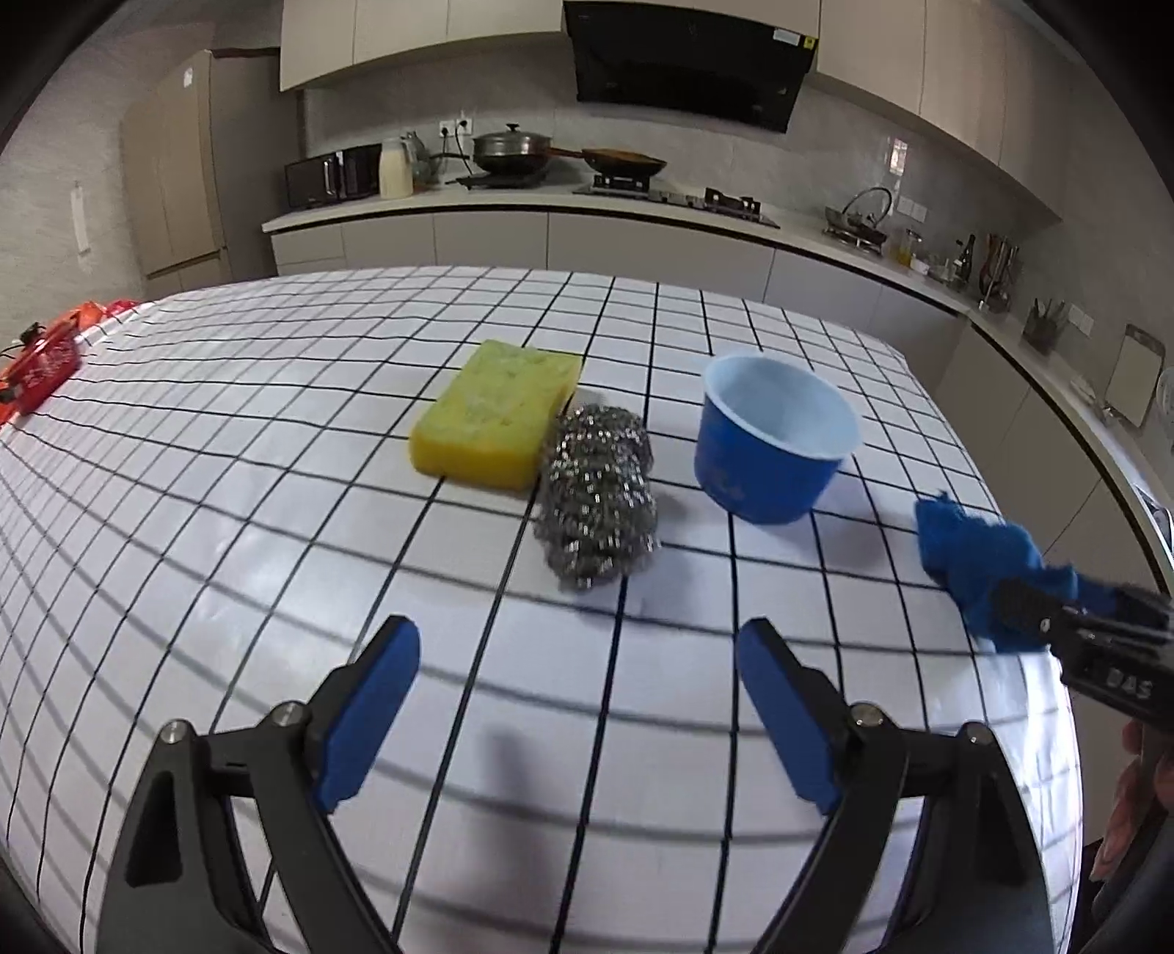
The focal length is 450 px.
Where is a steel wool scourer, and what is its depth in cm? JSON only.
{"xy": [599, 507], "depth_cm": 15.8}
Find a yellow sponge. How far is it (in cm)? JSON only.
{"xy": [496, 417], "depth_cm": 20.6}
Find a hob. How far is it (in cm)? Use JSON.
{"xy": [624, 184], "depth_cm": 134.5}
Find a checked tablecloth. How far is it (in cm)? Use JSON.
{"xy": [294, 514], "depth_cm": 18.7}
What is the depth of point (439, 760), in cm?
12.0
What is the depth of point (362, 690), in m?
0.078
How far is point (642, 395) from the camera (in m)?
0.269
